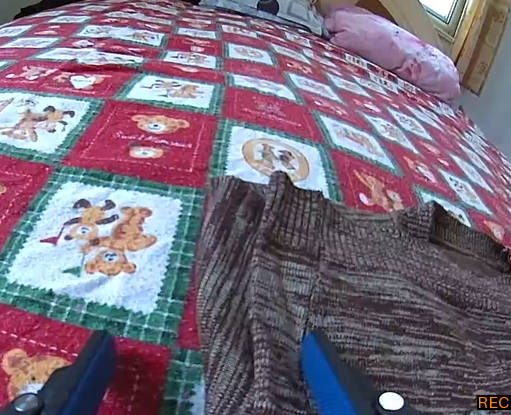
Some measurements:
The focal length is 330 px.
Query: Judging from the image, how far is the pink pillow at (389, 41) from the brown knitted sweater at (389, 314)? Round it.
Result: About 48 inches.
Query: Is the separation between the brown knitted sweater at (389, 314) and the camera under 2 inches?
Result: No.
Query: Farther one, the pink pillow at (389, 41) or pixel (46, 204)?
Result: The pink pillow at (389, 41).
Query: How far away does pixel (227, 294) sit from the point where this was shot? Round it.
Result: About 5 inches.
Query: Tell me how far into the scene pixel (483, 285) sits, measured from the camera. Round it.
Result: About 8 inches.
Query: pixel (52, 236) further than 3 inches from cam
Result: Yes.
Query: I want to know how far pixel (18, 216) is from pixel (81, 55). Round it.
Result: About 12 inches.
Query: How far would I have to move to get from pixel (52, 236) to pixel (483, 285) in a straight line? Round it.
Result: About 12 inches.
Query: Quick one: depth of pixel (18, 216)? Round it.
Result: About 5 inches.
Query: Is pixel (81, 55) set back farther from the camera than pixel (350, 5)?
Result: No.
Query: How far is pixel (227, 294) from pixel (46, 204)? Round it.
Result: About 4 inches.
